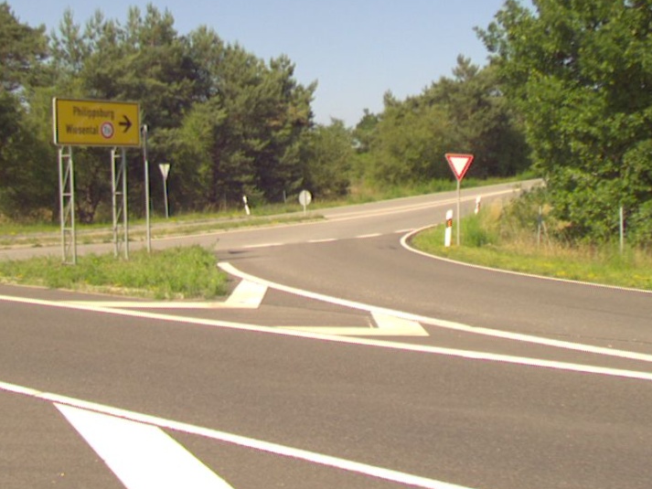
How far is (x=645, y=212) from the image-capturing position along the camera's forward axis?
21.0 meters

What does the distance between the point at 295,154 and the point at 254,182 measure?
434 cm

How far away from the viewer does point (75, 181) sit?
42.0m

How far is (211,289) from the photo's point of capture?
14.3 metres

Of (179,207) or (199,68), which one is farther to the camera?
(199,68)

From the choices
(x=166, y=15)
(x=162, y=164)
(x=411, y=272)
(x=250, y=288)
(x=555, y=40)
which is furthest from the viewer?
(x=166, y=15)

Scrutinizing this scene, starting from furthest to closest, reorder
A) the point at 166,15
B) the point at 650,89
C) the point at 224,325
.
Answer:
the point at 166,15 > the point at 650,89 > the point at 224,325

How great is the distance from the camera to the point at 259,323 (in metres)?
11.0

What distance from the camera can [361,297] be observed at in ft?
45.6

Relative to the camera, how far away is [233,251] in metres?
24.2

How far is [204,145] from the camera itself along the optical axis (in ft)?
155

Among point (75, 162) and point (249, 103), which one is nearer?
point (75, 162)

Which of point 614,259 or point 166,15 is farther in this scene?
point 166,15

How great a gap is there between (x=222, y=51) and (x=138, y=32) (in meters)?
6.50

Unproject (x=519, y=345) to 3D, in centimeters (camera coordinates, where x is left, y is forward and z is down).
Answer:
(-193, 950, 98)

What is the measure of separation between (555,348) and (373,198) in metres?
49.1

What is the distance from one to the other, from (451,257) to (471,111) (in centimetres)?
4940

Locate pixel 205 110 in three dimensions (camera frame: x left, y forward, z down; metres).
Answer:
(7.33, 54.26, -7.89)

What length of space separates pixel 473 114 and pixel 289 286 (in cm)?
6119

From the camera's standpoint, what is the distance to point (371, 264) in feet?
67.7

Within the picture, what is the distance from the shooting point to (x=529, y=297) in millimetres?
14102

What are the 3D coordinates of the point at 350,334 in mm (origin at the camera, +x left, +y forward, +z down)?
(-256, 10178, 958)

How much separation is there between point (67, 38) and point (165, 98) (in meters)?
7.62
